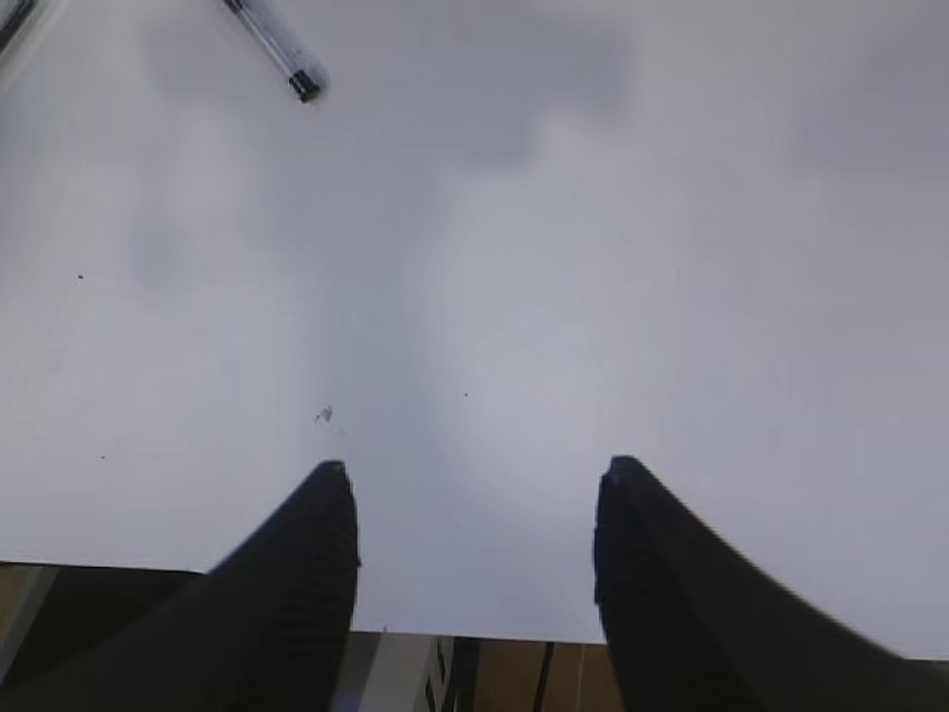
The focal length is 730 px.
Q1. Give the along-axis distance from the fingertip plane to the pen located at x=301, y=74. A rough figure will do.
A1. About 0.17 metres.

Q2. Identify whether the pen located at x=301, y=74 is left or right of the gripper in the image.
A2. My answer: left.

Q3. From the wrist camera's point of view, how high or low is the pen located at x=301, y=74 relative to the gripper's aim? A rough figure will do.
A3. 0.05 metres up.

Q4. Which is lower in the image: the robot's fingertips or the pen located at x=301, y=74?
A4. In the image, the robot's fingertips appear lower than the pen located at x=301, y=74.

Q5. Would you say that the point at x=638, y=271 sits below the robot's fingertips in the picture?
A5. No.

